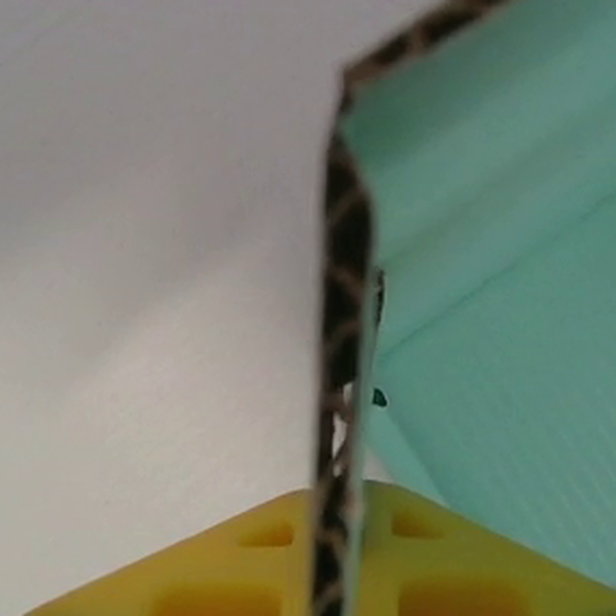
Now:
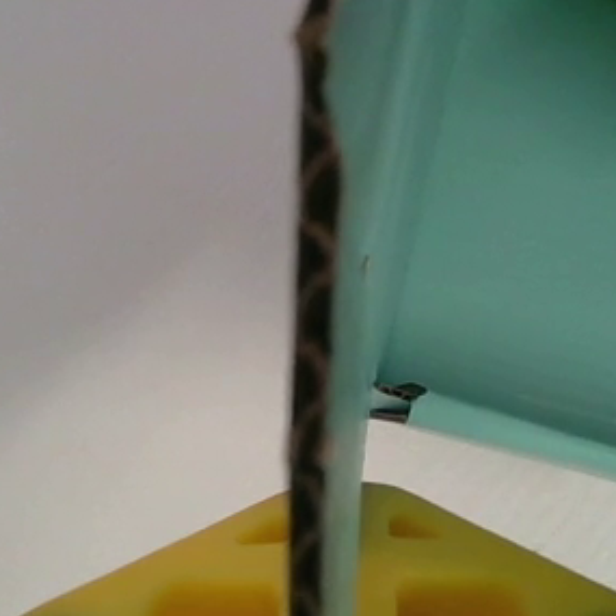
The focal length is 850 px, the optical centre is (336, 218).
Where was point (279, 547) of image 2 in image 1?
on the gripper
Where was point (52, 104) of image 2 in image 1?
out of view
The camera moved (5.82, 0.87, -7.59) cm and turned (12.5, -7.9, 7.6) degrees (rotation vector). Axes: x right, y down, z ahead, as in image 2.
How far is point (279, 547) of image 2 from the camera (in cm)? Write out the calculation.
Same point in image 1: it moves with the camera, so can't triangulate
Depth by eye ≈ 7.5 cm
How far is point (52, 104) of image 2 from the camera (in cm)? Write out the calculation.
Same point in image 1: out of view, so can't triangulate
Depth by eye ≈ 32.4 cm
